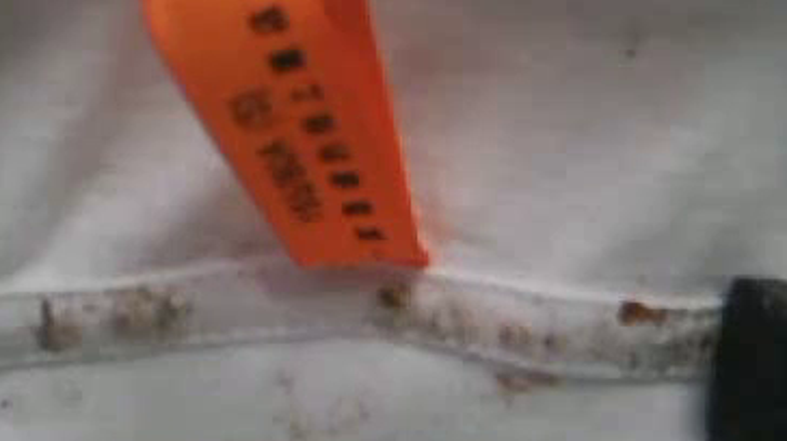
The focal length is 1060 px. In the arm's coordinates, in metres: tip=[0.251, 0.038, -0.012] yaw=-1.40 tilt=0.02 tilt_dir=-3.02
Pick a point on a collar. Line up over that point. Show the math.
Collar: pixel (325, 325)
Where the gripper would land: (334, 354)
Offset right in the image ≈ -0.001 m
Offset up in the image ≈ 0.004 m
Image right, in the arm's axes = (cos(yaw), sin(yaw)) = (cos(-1.40), sin(-1.40)) = (0.170, -0.985)
Image up, in the arm's axes = (-sin(yaw), cos(yaw)) = (0.985, 0.170)
Move = offset right × image right + offset up × image up = -0.001 × (0.170, -0.985) + 0.004 × (0.985, 0.170) = (0.004, 0.002) m
Target = tip + move = (0.251, 0.038) + (0.004, 0.002) = (0.255, 0.040) m
Length of the move = √(0.004² + 0.002²) = 0.004 m
Lined up before moving (within 0.02 m)? 0.004 < 0.02, so yes
